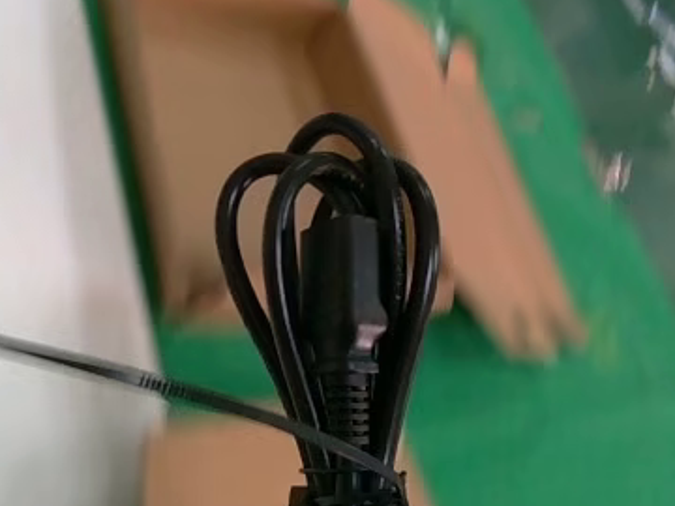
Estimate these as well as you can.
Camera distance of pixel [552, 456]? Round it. 0.54 m
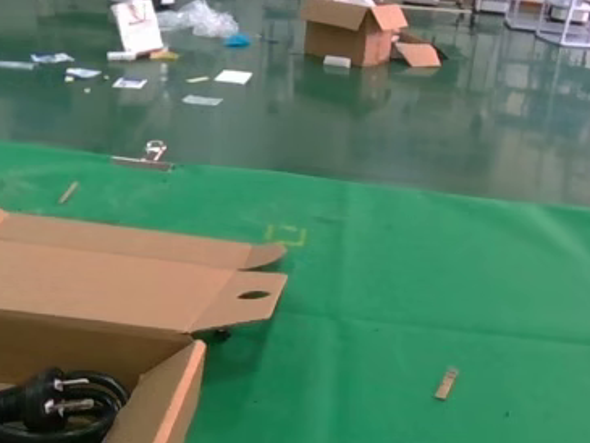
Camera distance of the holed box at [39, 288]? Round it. 0.45 m
